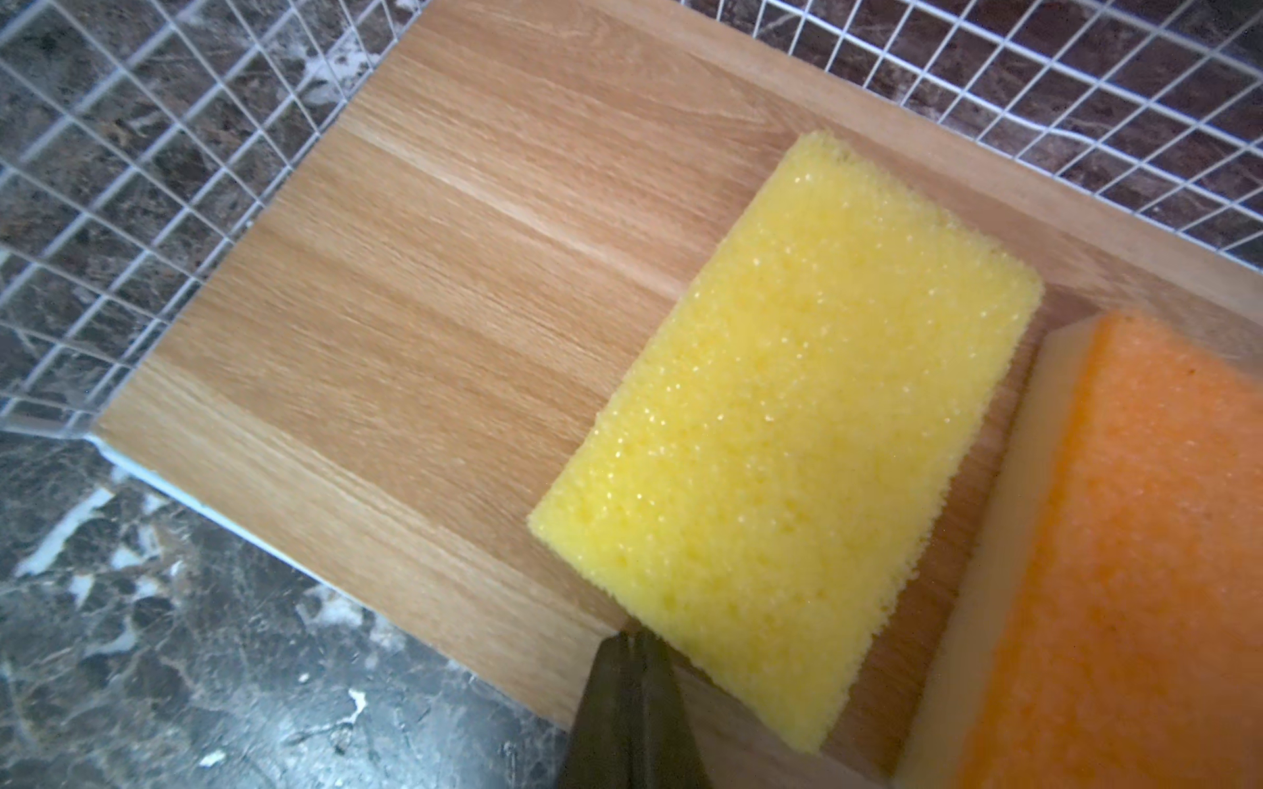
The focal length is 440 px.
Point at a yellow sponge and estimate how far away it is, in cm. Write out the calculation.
Pixel: (743, 502)
Edges: (668, 640), (953, 218)
Span in pixels = √((953 − 668)² + (640 − 218)²) = 509 px
True span ≈ 11.5 cm
Distance = focal length × true span / span in pixels = 440 × 11.5 / 509 = 9.9 cm
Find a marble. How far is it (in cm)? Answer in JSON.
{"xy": [195, 669], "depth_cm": 11.0}
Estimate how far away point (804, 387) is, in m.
0.098
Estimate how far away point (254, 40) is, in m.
0.111
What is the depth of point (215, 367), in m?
0.114
